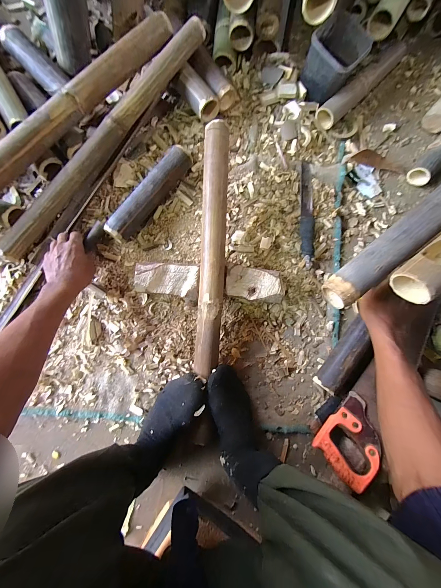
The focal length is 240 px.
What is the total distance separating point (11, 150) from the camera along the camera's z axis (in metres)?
0.451

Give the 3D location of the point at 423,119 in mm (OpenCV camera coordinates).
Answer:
(541, -465, 633)

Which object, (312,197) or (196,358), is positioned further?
(312,197)

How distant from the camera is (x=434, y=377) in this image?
0.515m

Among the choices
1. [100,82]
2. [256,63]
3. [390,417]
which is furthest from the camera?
[256,63]

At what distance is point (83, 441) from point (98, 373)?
0.149 metres

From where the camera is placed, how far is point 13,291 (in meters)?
0.531

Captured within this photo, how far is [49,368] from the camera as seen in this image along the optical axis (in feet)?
1.722

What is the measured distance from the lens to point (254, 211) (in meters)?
0.587

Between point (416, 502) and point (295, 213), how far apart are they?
54.5 cm

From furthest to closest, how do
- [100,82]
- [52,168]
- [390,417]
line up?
[52,168]
[100,82]
[390,417]

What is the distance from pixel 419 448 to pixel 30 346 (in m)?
0.548

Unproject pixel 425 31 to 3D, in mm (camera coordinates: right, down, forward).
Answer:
(566, -726, 654)

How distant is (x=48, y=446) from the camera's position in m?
0.522

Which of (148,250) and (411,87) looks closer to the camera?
(148,250)

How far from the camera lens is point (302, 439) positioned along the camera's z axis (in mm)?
549

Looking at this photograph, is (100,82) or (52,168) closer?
(100,82)

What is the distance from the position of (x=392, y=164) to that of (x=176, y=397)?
786 millimetres

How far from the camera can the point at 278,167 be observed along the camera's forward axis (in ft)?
1.981

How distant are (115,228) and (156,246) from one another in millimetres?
98

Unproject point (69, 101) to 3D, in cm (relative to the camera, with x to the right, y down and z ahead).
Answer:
(-30.3, -38.5, 47.4)

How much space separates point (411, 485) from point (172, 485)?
45.3 cm

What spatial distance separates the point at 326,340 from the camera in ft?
1.886
